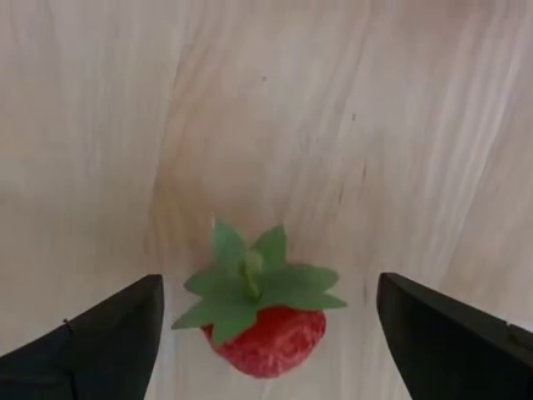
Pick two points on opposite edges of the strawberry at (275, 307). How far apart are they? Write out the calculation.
True span ~ 3.7 cm
Opposite edges: (210, 265), (321, 337)
Apparent span = sqrt((321 - 210)**2 + (337 - 265)**2) = 132 px
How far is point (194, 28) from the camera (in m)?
0.104
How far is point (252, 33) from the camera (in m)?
0.105
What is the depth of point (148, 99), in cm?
10.7
